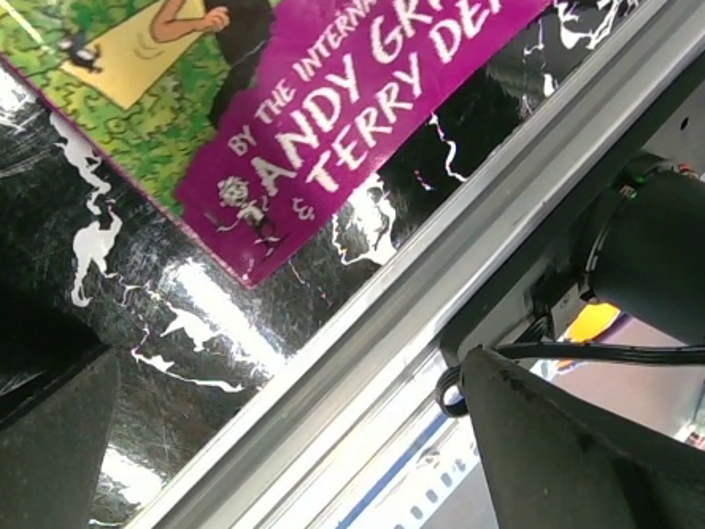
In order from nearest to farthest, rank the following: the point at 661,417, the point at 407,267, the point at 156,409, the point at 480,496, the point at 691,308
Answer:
1. the point at 156,409
2. the point at 407,267
3. the point at 691,308
4. the point at 480,496
5. the point at 661,417

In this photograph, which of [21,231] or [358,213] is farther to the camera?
[358,213]

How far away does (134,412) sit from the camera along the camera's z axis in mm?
161

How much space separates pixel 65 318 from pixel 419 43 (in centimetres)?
9.9

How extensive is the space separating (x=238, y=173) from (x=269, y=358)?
0.079m

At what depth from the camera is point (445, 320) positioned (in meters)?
0.247

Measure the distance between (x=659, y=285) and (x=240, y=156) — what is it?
19.4 cm

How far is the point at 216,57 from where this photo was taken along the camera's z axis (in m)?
0.108

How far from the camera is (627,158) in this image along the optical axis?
0.885 ft

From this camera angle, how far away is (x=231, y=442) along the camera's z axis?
8.02 inches

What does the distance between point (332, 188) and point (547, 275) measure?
15.4cm

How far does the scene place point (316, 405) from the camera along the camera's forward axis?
225 mm

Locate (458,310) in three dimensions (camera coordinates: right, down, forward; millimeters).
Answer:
(41, 18, 250)

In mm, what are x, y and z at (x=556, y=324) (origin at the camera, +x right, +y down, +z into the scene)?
(93, 28, 293)

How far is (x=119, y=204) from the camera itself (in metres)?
0.132

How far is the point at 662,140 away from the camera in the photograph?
0.281 meters

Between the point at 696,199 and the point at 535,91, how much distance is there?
0.087m

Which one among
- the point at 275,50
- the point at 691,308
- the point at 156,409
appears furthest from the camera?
the point at 691,308

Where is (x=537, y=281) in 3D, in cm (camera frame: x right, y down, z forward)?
(7.6, 0.7, 26.2)

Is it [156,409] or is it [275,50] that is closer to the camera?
[275,50]

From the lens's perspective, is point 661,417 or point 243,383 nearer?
point 243,383

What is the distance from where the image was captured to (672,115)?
276 mm

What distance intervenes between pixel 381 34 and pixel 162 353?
9.5 cm
